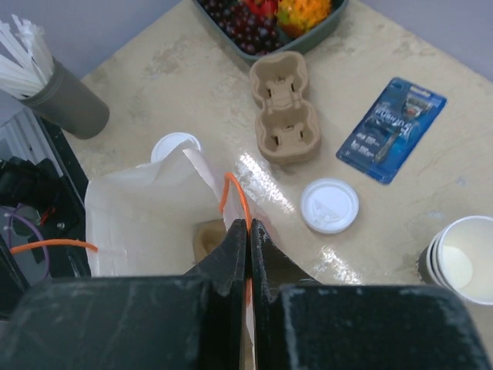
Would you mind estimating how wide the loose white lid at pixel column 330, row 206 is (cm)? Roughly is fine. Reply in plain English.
From the image, the width of the loose white lid at pixel column 330, row 206 is estimated at 9 centimeters.
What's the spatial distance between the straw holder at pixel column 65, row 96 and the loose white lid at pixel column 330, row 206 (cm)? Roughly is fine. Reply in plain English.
The direct distance between the straw holder at pixel column 65, row 96 and the loose white lid at pixel column 330, row 206 works out to 55 centimeters.
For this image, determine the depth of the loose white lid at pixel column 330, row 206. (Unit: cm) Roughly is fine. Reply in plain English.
Measured from the camera, the loose white lid at pixel column 330, row 206 is 50 centimeters away.
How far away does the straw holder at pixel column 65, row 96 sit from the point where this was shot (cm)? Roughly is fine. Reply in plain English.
In camera coordinates, the straw holder at pixel column 65, row 96 has a depth of 60 centimeters.
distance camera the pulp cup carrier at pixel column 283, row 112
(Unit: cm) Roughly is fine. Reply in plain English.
Relative to the camera, the pulp cup carrier at pixel column 283, row 112 sits at a depth of 52 centimeters.
